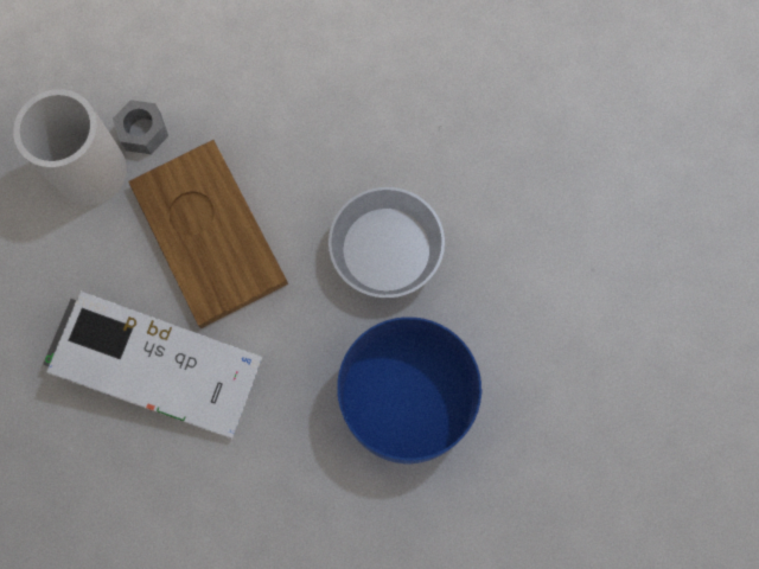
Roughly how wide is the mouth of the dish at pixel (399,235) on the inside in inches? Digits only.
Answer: 3
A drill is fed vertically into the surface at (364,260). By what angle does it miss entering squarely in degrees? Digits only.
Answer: 0
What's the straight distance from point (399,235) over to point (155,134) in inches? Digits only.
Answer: 7
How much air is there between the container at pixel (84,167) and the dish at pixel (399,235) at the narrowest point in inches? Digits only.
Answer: 6
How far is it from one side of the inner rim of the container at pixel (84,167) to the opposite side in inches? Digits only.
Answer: 2
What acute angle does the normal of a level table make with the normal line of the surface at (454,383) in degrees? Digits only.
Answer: 0
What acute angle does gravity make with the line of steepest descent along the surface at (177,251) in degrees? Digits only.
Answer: 90
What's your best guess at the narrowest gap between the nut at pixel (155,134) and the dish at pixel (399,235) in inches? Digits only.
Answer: 6
